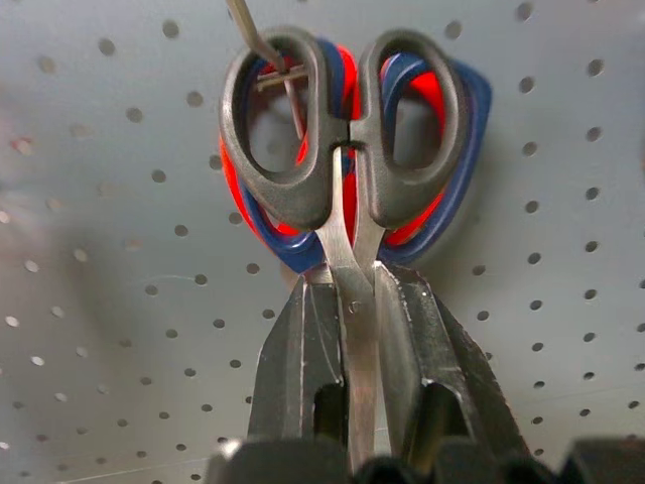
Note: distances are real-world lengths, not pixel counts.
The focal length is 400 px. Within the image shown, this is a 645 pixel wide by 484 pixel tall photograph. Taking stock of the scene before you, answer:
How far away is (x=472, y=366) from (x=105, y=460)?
26.6 cm

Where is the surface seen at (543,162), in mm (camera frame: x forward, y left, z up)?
(172, -96, 35)

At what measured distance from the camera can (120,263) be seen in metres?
0.186

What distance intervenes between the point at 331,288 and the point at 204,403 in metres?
0.176

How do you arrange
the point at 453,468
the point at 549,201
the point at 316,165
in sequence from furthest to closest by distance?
the point at 549,201 > the point at 316,165 > the point at 453,468

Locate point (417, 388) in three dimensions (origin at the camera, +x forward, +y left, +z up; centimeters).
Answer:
(6.6, -1.6, -2.4)

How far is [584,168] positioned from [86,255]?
229 mm

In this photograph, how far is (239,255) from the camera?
18.3 centimetres

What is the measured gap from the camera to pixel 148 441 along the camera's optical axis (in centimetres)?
23.8

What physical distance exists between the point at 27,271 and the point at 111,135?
8.3 cm

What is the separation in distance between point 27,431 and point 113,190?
0.171 m

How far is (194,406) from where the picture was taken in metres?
0.225

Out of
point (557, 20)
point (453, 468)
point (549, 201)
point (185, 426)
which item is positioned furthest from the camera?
point (185, 426)

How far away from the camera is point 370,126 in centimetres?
9.7

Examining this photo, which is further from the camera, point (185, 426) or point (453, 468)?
point (185, 426)

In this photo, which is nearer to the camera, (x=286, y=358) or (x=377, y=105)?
(x=286, y=358)

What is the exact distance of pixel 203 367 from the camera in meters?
0.212

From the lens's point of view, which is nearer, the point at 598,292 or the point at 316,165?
the point at 316,165

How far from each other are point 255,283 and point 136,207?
0.063 metres

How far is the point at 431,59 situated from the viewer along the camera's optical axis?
0.360 ft

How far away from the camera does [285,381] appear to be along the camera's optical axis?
0.064 m

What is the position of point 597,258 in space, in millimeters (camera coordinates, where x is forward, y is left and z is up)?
(192, -134, -7)

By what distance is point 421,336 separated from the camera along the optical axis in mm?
72
